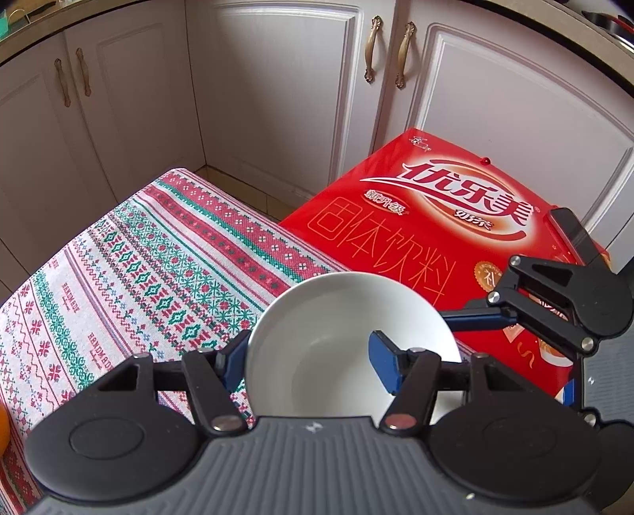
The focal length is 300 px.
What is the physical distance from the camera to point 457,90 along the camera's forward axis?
42.5 centimetres

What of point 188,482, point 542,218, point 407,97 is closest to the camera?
point 188,482

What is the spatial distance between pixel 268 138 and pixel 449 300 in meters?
0.71

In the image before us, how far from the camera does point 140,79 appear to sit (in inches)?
23.99

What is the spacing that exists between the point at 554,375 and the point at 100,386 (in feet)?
1.07

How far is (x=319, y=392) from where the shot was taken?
15.3 centimetres

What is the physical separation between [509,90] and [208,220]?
0.52 metres

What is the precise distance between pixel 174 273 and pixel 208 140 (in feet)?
2.94

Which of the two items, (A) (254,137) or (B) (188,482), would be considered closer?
(B) (188,482)

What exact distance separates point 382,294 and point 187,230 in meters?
0.18

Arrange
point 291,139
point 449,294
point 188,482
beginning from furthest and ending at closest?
1. point 291,139
2. point 449,294
3. point 188,482

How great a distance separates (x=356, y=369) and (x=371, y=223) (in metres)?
0.16

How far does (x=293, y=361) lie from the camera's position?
155 mm

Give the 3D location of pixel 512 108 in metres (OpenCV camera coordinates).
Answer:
(0.354, -0.281, 0.382)

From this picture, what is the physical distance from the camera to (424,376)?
8.0 centimetres

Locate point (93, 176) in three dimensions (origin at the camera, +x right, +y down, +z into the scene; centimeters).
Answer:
(-64.3, -26.2, 65.7)

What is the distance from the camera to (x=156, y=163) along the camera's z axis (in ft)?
2.78

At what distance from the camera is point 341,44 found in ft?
1.54

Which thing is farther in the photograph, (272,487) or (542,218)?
(542,218)

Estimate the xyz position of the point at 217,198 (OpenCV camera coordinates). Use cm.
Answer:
(-9.6, -6.8, 27.8)

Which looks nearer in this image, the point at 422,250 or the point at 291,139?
the point at 422,250

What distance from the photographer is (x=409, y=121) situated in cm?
53.1

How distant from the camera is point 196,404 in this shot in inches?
2.57
